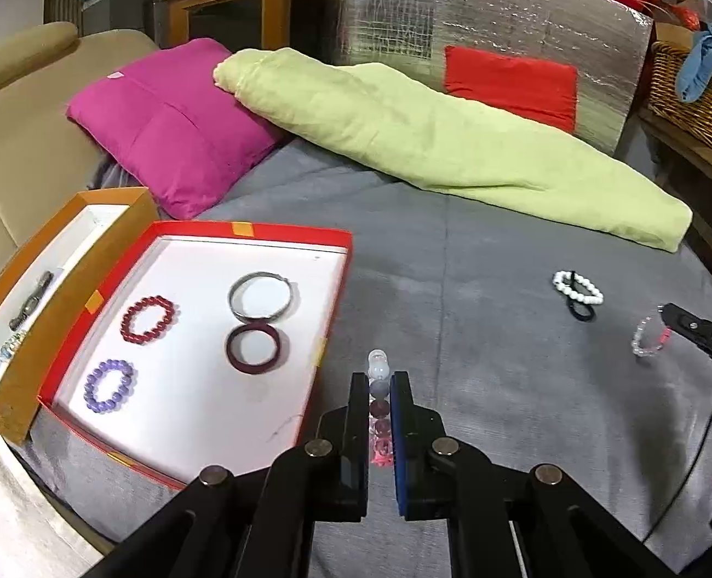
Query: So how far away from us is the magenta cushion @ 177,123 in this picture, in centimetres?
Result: 41.9 cm
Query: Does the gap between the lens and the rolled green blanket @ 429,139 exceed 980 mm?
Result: No
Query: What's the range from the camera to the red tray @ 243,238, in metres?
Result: 0.364 m
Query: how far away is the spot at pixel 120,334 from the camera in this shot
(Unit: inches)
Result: 11.1 in
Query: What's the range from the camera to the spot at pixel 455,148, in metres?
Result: 0.475 m
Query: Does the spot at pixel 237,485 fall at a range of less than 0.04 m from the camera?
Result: No
